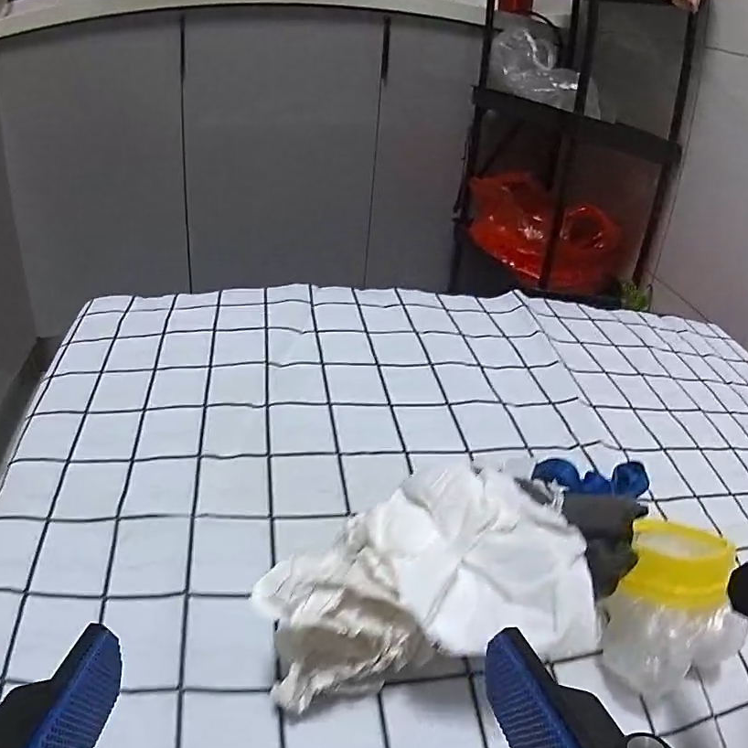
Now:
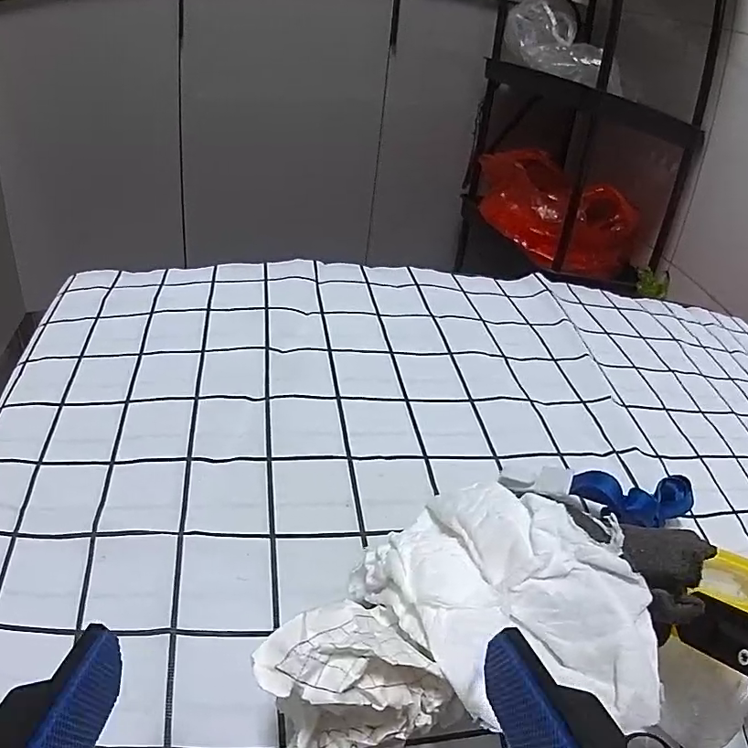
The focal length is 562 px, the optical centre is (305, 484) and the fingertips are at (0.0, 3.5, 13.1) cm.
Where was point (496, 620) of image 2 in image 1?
[452, 566]
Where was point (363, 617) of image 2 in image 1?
[343, 566]
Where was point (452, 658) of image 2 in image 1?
[414, 593]
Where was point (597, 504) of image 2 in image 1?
[553, 483]
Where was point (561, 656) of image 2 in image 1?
[506, 593]
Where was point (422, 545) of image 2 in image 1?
[392, 512]
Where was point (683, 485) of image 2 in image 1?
[637, 468]
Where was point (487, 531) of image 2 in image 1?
[447, 498]
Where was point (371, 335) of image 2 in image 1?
[360, 349]
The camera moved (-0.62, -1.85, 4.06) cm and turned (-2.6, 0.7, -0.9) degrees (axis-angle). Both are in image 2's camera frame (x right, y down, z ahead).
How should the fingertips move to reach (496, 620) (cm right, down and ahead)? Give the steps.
Match in image 1: (452, 566)
Lens distortion: too large to triangulate
Depth ≈ 14.8 cm
Right of the camera ≈ 5.3 cm
Down from the camera ≈ 3.8 cm
Offset = (right, down, depth) - fingertips = (5.3, 3.8, 14.8) - (0.0, 3.5, 13.1) = (5.3, 0.3, 1.7) cm
Between the fingers? no
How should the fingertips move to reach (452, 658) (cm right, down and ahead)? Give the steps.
Match in image 1: (414, 593)
Lens distortion: too large to triangulate
Depth ≈ 14.1 cm
Right of the camera ≈ 3.9 cm
Down from the camera ≈ 4.6 cm
Offset = (right, down, depth) - fingertips = (3.9, 4.6, 14.1) - (0.0, 3.5, 13.1) = (3.9, 1.1, 1.0) cm
Between the fingers? maybe
